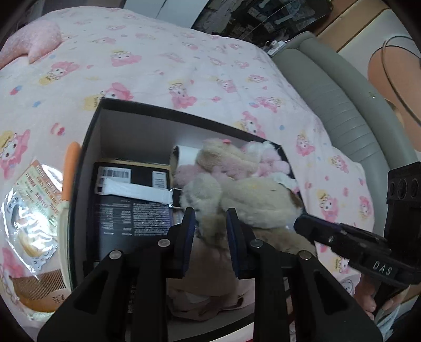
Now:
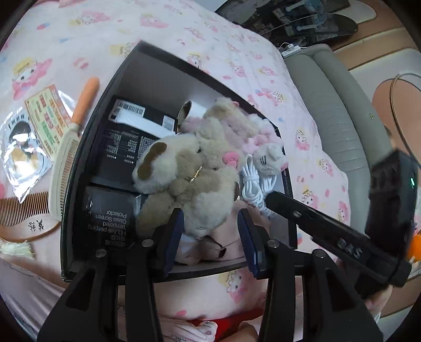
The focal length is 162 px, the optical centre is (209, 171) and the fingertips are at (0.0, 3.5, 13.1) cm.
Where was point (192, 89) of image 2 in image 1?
[175, 134]
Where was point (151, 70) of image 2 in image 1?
[125, 126]
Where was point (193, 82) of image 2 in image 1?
[174, 126]
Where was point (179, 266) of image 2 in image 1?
[196, 323]
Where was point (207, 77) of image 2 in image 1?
[187, 118]
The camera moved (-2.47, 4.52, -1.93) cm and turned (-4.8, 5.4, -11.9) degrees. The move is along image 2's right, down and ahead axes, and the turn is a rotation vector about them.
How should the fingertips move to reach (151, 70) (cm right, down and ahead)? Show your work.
In image 1: (125, 126)
Lens distortion: too large to triangulate
Estimated depth ~ 18.1 cm
Right of the camera ~ -8.0 cm
Down from the camera ~ -13.8 cm
From the fingertips = (right, down, depth) - fingertips = (-8.0, -13.8, 18.1) - (0.0, 3.5, 13.1) = (-8.0, -17.3, 5.0) cm
Between the fingers? no
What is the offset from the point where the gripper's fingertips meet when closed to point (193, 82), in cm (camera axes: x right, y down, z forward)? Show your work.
In image 1: (174, 126)
Lens distortion: large, but it mostly cancels out here
Without the rotation = (174, 126) rotated by (4.8, -5.4, 11.9) degrees = (169, 102)
Disparity in x = 169 - 193 = -24 px
Pixels from centre = 169 - 209 = -40 px
Depth = (focal length * move right - pixels from centre * move ahead) / disparity = (162 * (-2.47) - (-40) * (-1.93)) / (-24) = (-400.14 - 77.2) / (-24) = -477.34 / (-24) = 19.9 cm
Right of the camera ~ -2.1 cm
Down from the camera ~ -12.3 cm
From the fingertips = (right, down, depth) - fingertips = (-2.1, -12.3, 19.9) - (0.0, 3.5, 13.1) = (-2.1, -15.8, 6.8) cm
Between the fingers? no
